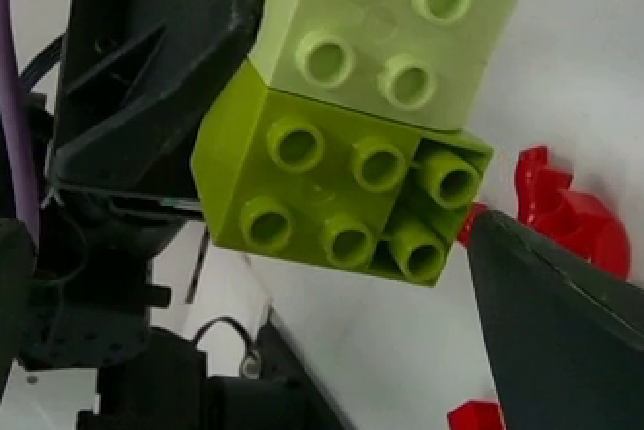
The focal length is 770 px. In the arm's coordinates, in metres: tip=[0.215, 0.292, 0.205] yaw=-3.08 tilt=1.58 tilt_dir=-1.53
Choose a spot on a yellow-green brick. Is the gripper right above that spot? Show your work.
Yellow-green brick: pixel (304, 181)
Going straight down, the gripper lands at: (249, 229)
Error right in the picture ≈ 0.017 m
Error up in the picture ≈ 0.000 m
Picture right, in the arm's axes = (cos(yaw), sin(yaw)) = (cos(-3.08), sin(-3.08)) = (-0.998, -0.062)
Picture up, in the arm's axes = (-sin(yaw), cos(yaw)) = (0.062, -0.998)
Move = error right × picture right + error up × picture up = 0.017 × (-0.998, -0.062) + 0.000 × (0.062, -0.998) = (-0.017, -0.001) m
Target = tip + move = (0.215, 0.292) + (-0.017, -0.001) = (0.198, 0.291) m
Distance to move = √((-0.017)² + (-0.001)²) = 0.017 m
Lined up (within 0.02 m)? 0.017 < 0.02, so yes
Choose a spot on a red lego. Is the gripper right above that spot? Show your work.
Red lego: pixel (477, 427)
Going straight down, the gripper lands at: (249, 229)
Error right in the picture ≈ -0.160 m (measured parallel to the ground, though from here the point appears right of the landing spot)
Error up in the picture ≈ 0.039 m (measured parallel to the ground, though from here the point appears below the landing spot)
Picture right, in the arm's axes = (cos(yaw), sin(yaw)) = (cos(-3.08), sin(-3.08)) = (-0.998, -0.062)
Picture up, in the arm's axes = (-sin(yaw), cos(yaw)) = (0.062, -0.998)
Move = error right × picture right + error up × picture up = -0.160 × (-0.998, -0.062) + 0.039 × (0.062, -0.998) = (0.162, -0.029) m
Target = tip + move = (0.215, 0.292) + (0.162, -0.029) = (0.377, 0.263) m
Distance to move = √(0.162² + (-0.029)²) = 0.165 m
Lined up (within 0.02 m)? 0.165 ≥ 0.02, so no
